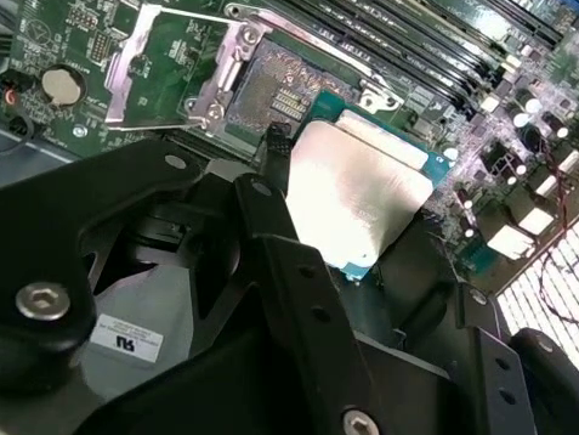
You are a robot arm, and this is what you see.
Estimate the distance that separates the spot at pixel (171, 340) and the spot at pixel (551, 327). I need it in m. A rough figure will do. -> Approximately 0.19 metres.
Can you estimate how far the spot at pixel (441, 39) is from the spot at pixel (554, 318), in m? A rough figure will do. -> 0.15 metres
Checking: how far is the spot at pixel (554, 318) from my camera right now, in m? A rough figure will do. -> About 0.24 metres.
Straight-line distance, the spot at pixel (290, 293) to the spot at pixel (278, 250), in m? A rough figure will do. -> About 0.01 metres, straight-line.
